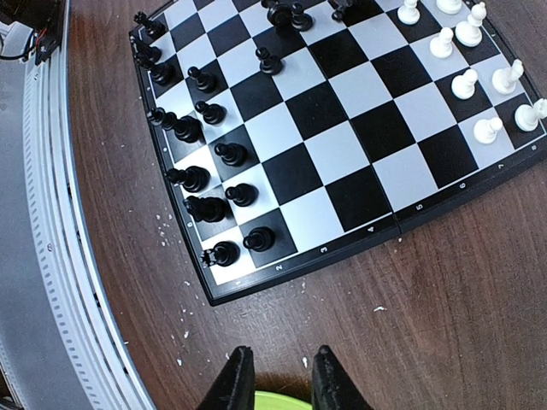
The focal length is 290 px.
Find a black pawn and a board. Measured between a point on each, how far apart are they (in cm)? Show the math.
Black pawn: at (214, 113), depth ≈ 19.5 cm
Board: at (363, 149), depth ≈ 17.2 cm
Offset in the image plane ≈ 10.2 cm
Depth offset = 19.5 - 17.2 = 2.3 cm
Distance = √(offset in the image plane² + depth offset²) = √(10.2² + 2.3²) = 10.5 cm
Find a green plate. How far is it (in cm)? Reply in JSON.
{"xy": [267, 401], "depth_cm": 19.0}
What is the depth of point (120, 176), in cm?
25.1
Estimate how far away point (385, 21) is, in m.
0.17
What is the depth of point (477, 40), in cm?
14.2
